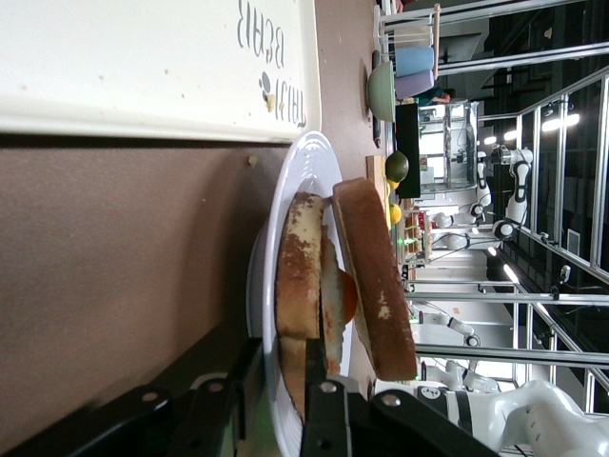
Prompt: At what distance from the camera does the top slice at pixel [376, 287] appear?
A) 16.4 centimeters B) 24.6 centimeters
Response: A

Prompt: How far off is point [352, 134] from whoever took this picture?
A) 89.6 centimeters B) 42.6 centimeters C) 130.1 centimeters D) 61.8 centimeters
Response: D

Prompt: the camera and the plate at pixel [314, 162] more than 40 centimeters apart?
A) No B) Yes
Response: A

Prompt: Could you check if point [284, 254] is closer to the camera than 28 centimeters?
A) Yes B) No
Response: A

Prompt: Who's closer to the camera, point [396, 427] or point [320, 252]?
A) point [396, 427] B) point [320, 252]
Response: A

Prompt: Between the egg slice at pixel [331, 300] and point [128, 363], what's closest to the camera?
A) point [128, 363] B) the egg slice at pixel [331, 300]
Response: A

